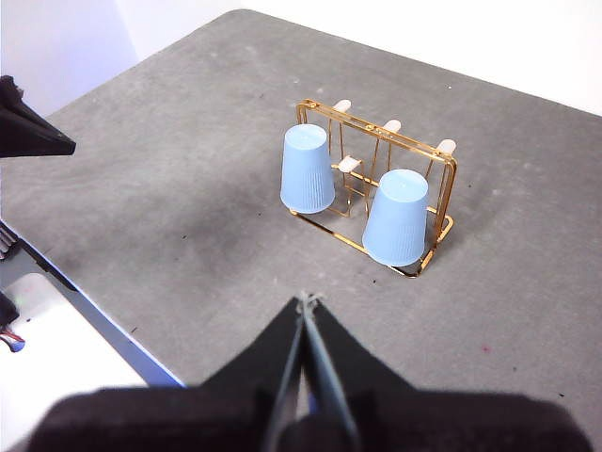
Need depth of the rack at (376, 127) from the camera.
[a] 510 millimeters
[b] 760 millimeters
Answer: a
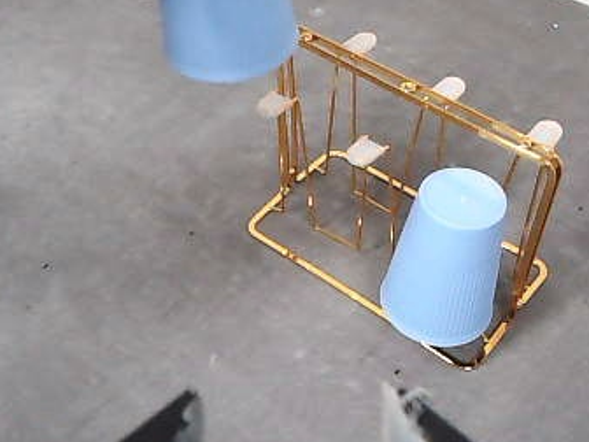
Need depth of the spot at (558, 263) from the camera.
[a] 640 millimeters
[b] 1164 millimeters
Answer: a
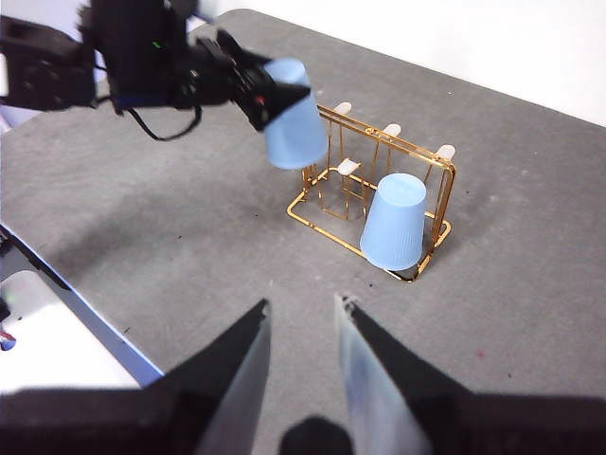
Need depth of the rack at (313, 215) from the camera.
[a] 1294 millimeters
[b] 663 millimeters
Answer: b
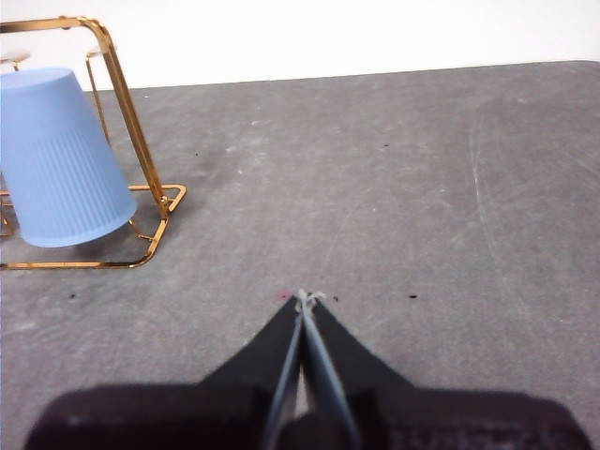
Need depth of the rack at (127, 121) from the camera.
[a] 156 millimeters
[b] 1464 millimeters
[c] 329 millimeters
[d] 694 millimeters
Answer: c
